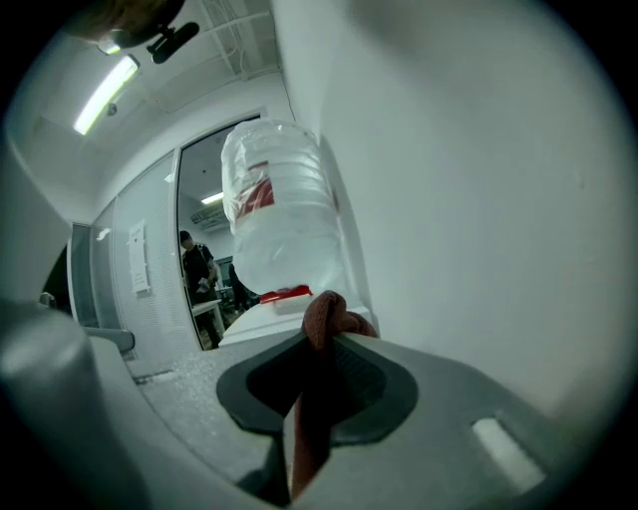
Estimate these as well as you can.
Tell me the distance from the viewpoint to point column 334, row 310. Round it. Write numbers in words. Four inches.
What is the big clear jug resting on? It is sitting upside down on top of a white water dispenser.
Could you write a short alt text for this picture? A fisheye view from a gripper holding reddish-brown fabric near a white wall, with an office doorway in the background.
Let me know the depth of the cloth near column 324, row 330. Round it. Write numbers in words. Four inches.
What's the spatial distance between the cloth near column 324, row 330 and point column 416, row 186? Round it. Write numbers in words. Five inches.
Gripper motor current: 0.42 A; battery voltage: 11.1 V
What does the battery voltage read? 11.1 V
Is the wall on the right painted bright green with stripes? No, it is a plain, pale wall.
